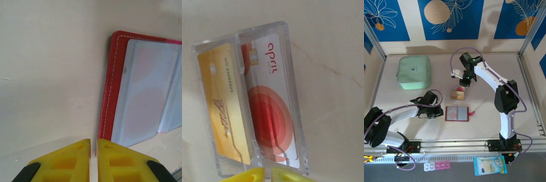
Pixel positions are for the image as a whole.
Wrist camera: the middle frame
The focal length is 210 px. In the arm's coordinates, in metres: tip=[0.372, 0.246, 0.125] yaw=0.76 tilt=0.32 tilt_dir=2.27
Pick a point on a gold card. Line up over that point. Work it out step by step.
Gold card: pixel (223, 112)
Spot straight below the gripper: (266, 135)
Error right in the picture ≈ -0.034 m
Error up in the picture ≈ 0.014 m
Picture right, in the arm's axes = (cos(yaw), sin(yaw)) = (cos(0.76), sin(0.76)) = (0.725, 0.689)
Picture up, in the arm's axes = (-sin(yaw), cos(yaw)) = (-0.689, 0.725)
Move = error right × picture right + error up × picture up = -0.034 × (0.725, 0.689) + 0.014 × (-0.689, 0.725) = (-0.034, -0.013) m
Target = tip + move = (0.372, 0.246) + (-0.034, -0.013) = (0.338, 0.233) m
Length of the move = √((-0.034)² + (-0.013)²) = 0.036 m
Already lined up (within 0.02 m)? 0.036 ≥ 0.02, so no
